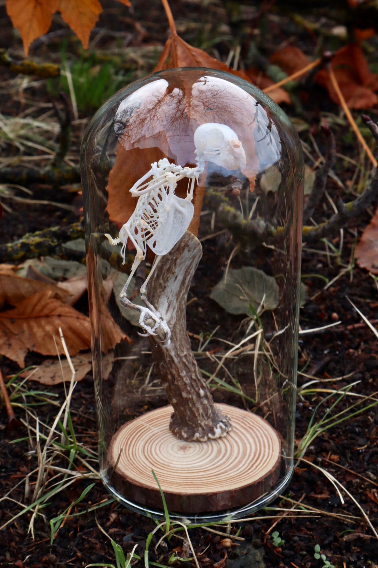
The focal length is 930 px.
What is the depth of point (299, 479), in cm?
48.0
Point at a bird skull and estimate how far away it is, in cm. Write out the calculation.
Position in the image: (218, 146)
Edge pixels: (195, 130), (245, 164)
Apparent size = √((245 − 195)² + (164 − 130)²) = 60 px
Actual size ≈ 2.9 cm
Distance = focal length × actual size ÷ apparent size = 930 × 2.9 ÷ 60 = 45.0 cm
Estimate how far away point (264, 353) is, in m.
0.55
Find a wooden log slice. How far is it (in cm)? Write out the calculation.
Position in the image: (194, 462)
Edge pixels: (109, 464), (279, 462)
Apparent size = √((279 − 109)² + (464 − 462)²) = 170 px
Actual size ≈ 8.6 cm
Distance = focal length × actual size ÷ apparent size = 930 × 8.6 ÷ 170 = 47.0 cm
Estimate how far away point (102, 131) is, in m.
0.48
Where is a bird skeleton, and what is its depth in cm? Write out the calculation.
Position in the image: (169, 211)
Edge pixels: (127, 306), (210, 122)
Apparent size = √((210 − 127)² + (306 − 122)²) = 202 px
Actual size ≈ 9.5 cm
Distance = focal length × actual size ÷ apparent size = 930 × 9.5 ÷ 202 = 43.7 cm
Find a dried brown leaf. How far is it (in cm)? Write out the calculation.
Position in the image: (189, 56)
Edge pixels: (163, 50), (248, 77)
Apparent size = √((248 − 163)² + (77 − 50)²) = 89 px
Actual size ≈ 5.0 cm
Distance = focal length × actual size ÷ apparent size = 930 × 5.0 ÷ 89 = 52.2 cm
